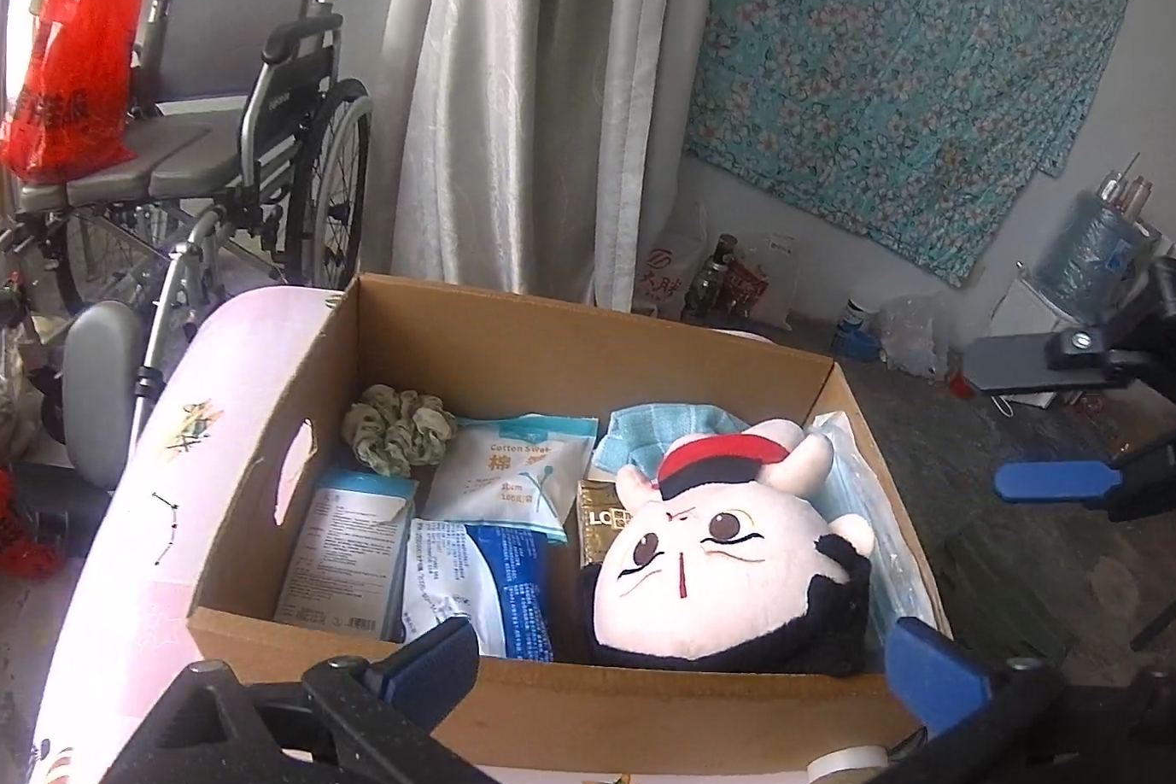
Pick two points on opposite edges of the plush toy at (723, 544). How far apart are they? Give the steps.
Physical size ≈ 13.9 cm
Edges: (614, 541), (871, 549)
Size in the image = sqrt((871 - 614)^2 + (549 - 541)^2) = 257 px
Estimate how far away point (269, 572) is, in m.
0.293
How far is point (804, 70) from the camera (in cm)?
129.2
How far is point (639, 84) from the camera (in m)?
0.736
